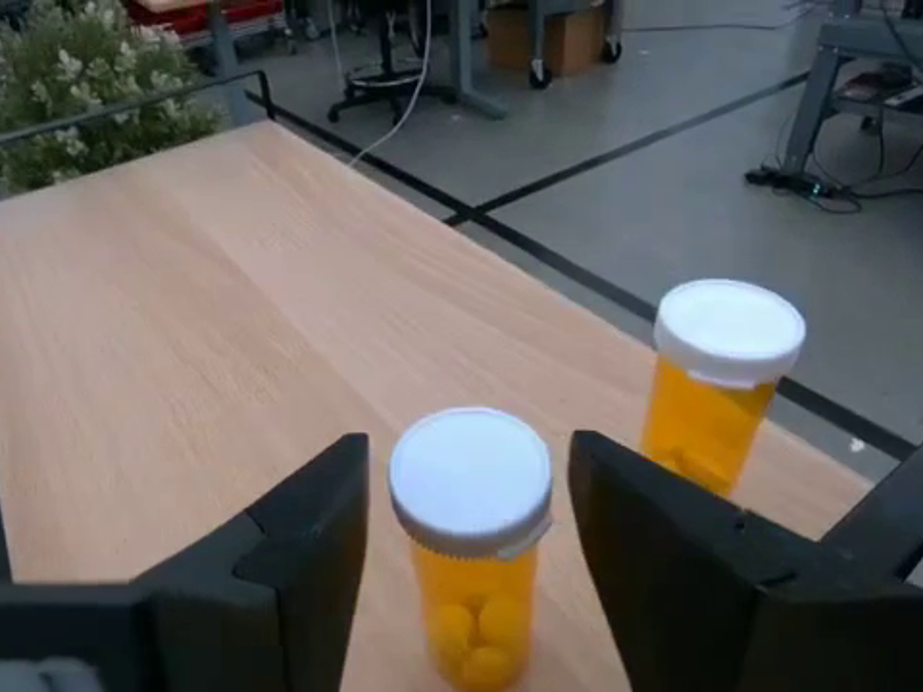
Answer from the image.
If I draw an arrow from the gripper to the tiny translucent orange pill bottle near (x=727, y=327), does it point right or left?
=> Right.
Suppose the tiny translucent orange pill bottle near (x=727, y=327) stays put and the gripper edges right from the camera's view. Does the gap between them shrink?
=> Yes.
